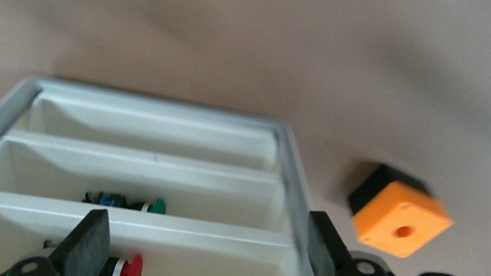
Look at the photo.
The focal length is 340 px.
**will need to grip the tiny orange-capped button, how wide is it
Answer in a sentence.**
Side to side, the width of the tiny orange-capped button is about 0.094 meters.

**If I'm looking through this camera, how far away is the tiny orange-capped button? Answer in a sentence.**
In this image, the depth of the tiny orange-capped button is roughly 0.379 meters.

